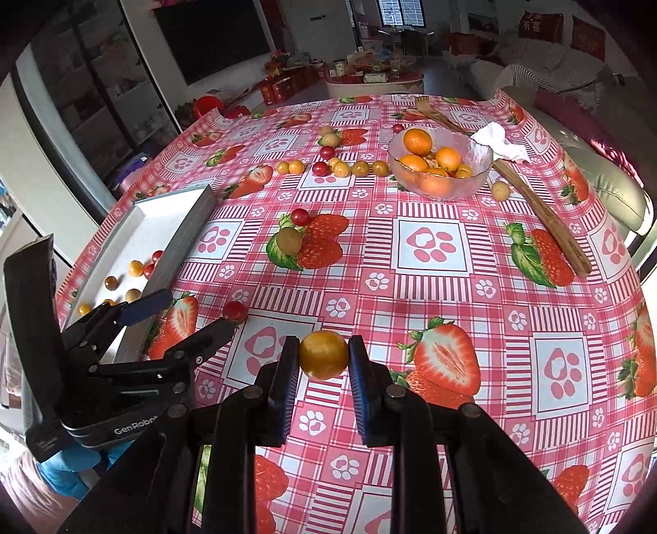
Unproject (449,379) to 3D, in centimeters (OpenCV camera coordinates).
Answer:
(9.0, 7.0, 15.3)

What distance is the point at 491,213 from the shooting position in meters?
0.226

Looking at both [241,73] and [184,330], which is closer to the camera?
[184,330]

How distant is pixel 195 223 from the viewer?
11.83 inches

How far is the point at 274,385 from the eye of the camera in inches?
3.29

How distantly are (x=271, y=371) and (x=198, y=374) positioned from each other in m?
0.146

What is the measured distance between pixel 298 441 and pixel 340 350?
0.305ft

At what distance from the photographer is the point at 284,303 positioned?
22.0 centimetres

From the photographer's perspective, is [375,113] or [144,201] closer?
[144,201]

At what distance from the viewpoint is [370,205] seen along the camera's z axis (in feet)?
0.872

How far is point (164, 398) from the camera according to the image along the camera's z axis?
9.7 cm

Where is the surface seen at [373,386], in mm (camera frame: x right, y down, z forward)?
(18, 37, 82)

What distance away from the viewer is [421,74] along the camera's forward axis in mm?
1318

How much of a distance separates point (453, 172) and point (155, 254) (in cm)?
39.3

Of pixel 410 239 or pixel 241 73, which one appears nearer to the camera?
pixel 410 239

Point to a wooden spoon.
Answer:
[543,213]

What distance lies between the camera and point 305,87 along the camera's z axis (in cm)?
275.9

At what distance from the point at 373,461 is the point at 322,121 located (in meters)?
0.548

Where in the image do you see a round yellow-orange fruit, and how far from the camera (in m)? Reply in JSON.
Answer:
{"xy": [323, 356], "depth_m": 0.110}
